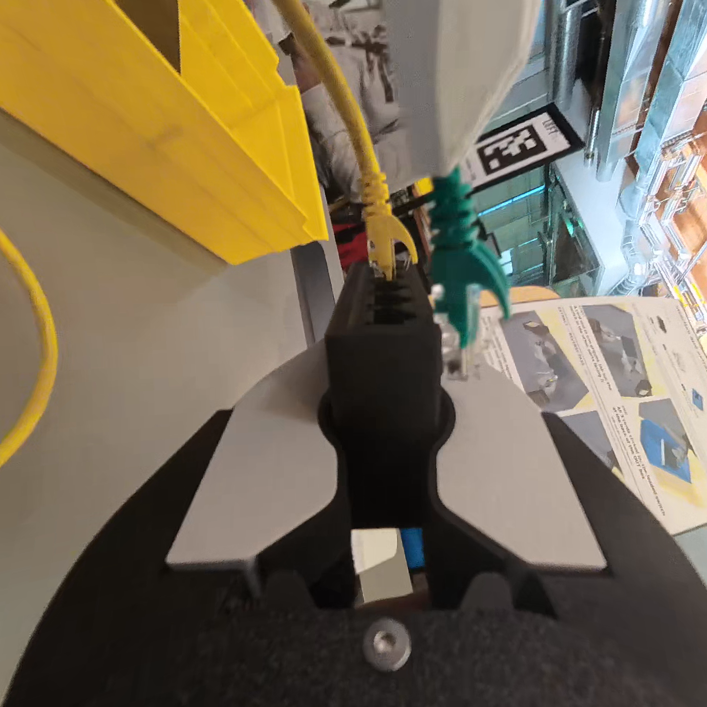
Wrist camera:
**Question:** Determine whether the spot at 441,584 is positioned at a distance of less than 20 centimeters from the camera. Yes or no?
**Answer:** yes

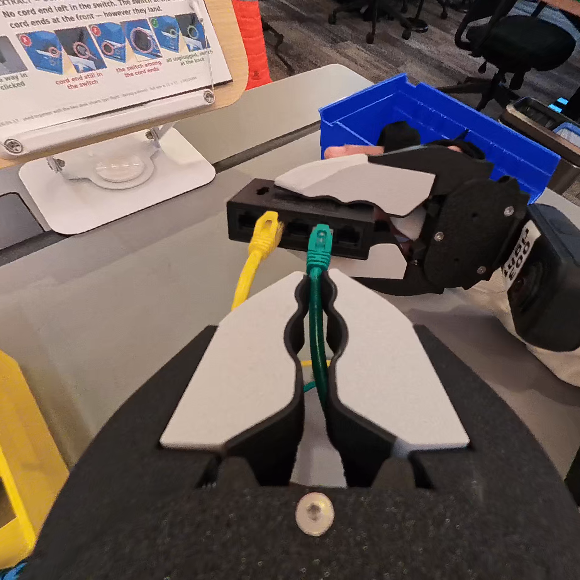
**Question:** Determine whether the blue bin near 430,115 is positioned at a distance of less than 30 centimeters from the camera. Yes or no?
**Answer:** no

